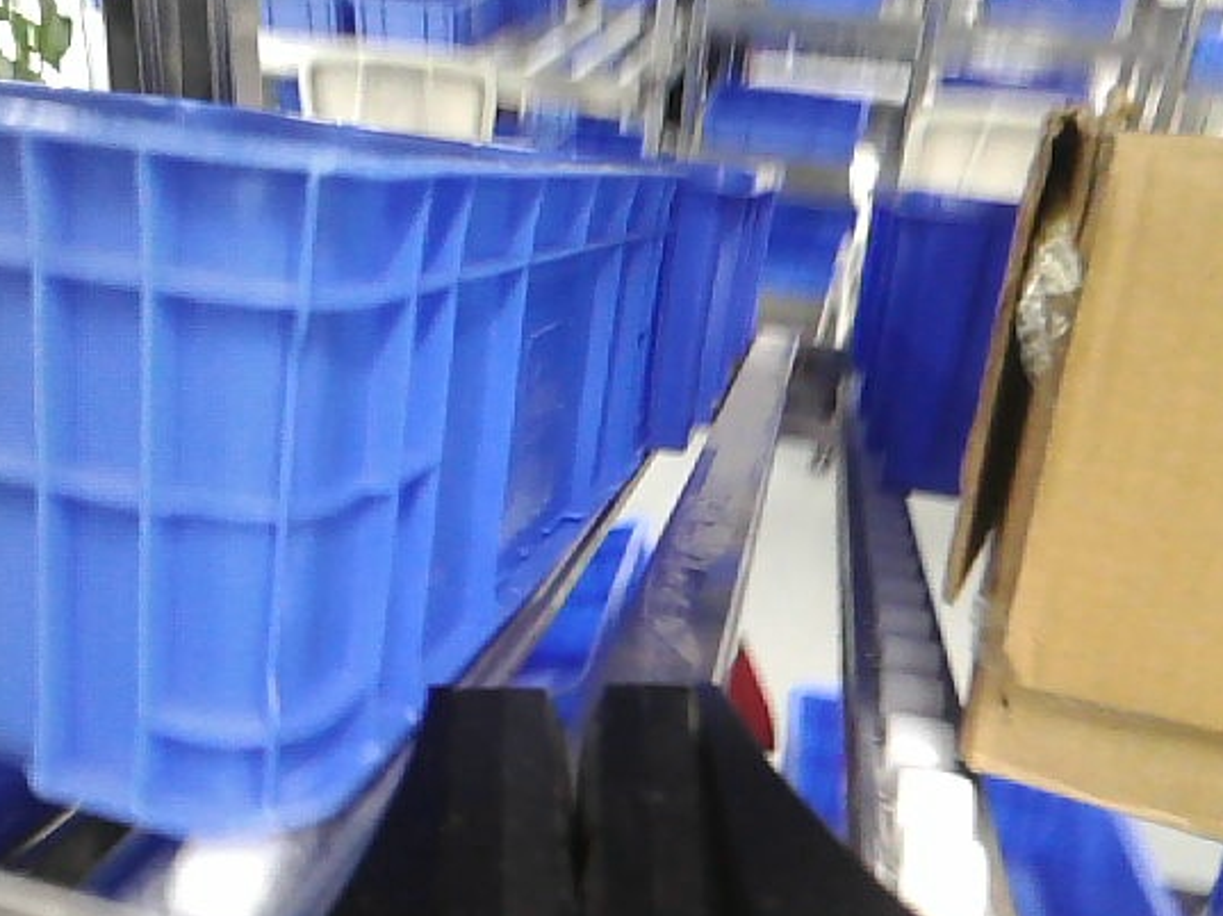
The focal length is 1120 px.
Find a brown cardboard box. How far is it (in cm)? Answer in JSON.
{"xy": [1164, 431], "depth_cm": 31.2}
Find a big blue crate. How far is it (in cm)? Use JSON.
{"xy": [228, 431], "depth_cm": 24.8}
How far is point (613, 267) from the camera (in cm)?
50.6
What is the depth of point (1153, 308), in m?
0.30
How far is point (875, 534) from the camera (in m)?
0.62
